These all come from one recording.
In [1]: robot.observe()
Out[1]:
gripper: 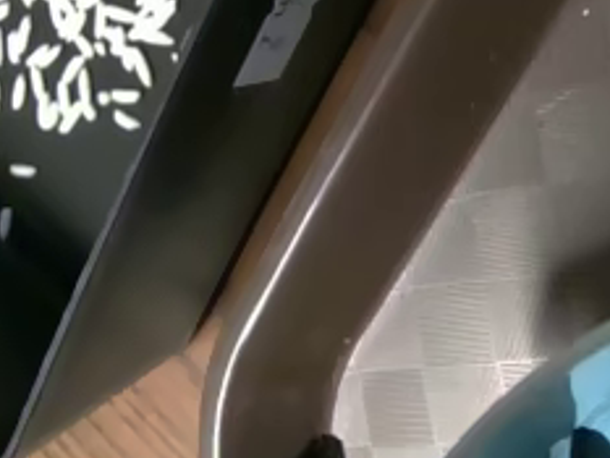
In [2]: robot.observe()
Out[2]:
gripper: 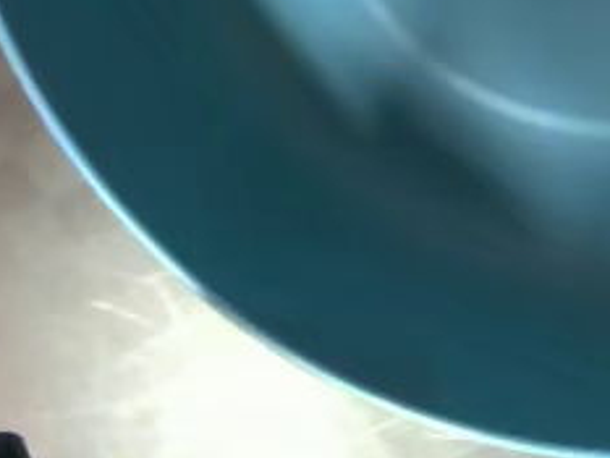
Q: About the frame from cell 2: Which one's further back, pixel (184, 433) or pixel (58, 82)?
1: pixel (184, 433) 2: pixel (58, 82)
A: 1
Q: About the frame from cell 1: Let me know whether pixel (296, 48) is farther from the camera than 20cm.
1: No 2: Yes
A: 1
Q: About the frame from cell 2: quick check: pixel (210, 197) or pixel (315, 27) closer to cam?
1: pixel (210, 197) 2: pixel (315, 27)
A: 1
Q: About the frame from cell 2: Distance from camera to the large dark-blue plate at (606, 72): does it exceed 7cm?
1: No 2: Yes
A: 2
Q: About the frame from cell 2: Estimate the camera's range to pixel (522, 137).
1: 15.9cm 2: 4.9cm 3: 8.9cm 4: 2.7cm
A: 1
